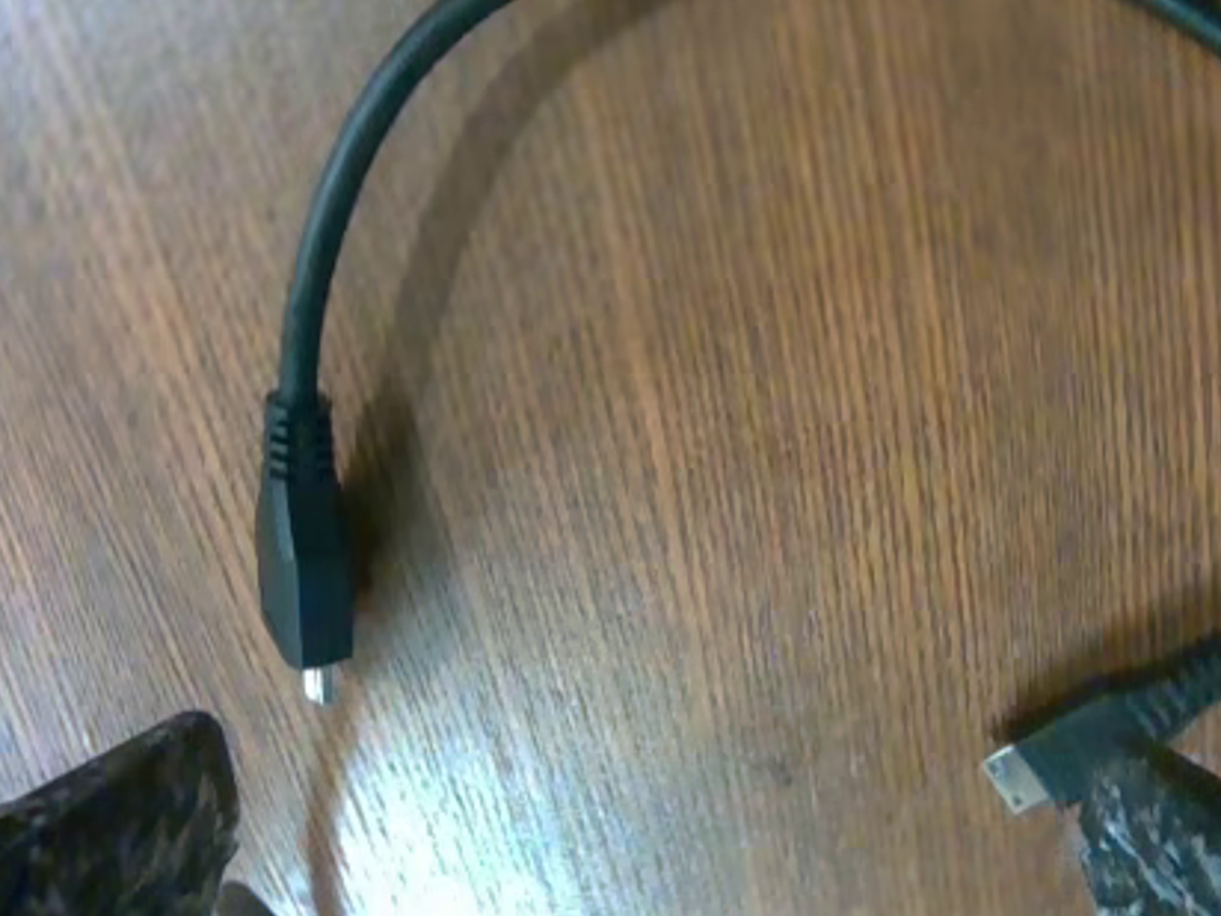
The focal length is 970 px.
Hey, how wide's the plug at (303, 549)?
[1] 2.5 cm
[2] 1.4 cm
2
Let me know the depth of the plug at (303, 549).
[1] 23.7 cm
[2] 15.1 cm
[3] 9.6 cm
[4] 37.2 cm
2
